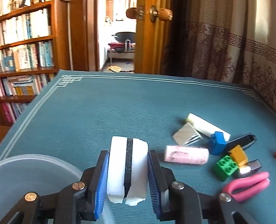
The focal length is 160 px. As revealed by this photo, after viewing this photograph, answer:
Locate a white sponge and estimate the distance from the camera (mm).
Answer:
[127,168], 107 mm

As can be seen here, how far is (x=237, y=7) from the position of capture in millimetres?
428

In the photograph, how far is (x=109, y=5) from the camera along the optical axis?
3.153 m

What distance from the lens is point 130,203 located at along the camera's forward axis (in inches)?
4.16

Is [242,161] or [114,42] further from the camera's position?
[114,42]

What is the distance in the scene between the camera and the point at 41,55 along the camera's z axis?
39.11 inches

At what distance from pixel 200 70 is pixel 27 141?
0.708 meters

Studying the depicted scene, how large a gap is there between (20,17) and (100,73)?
99.0 cm

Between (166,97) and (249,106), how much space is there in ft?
0.914

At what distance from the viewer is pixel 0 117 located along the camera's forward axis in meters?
1.227

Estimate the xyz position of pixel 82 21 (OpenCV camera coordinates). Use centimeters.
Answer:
(-40.3, -68.6, 102.6)

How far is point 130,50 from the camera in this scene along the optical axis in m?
2.742

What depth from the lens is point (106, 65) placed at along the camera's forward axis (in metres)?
2.883

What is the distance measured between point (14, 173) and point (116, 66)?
2.768 m

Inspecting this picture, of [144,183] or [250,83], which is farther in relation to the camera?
[250,83]

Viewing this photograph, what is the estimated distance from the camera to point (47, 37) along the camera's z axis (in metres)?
0.882

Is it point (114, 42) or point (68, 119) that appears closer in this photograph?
point (68, 119)

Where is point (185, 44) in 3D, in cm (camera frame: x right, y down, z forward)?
(26.4, -36.8, 80.3)
